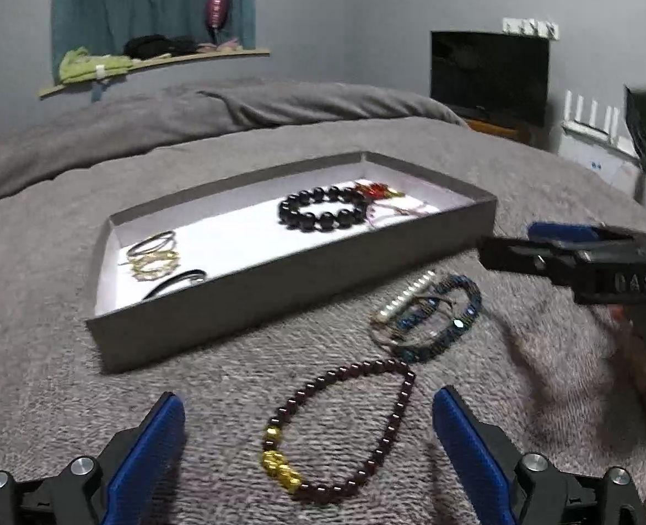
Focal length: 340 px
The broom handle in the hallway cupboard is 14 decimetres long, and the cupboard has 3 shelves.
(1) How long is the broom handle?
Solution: 14 decimetres
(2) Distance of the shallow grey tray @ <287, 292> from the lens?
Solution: 0.177 metres
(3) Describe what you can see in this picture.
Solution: An open, shallow grey box holding bracelets and rings sits on a grey bedspread with more beaded bracelets in front of it, gripper fingers at the edges, and a TV in the background.
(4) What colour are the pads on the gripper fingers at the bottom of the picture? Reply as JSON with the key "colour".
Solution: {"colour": "blue"}
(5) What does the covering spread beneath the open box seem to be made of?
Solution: Soft woven fabric
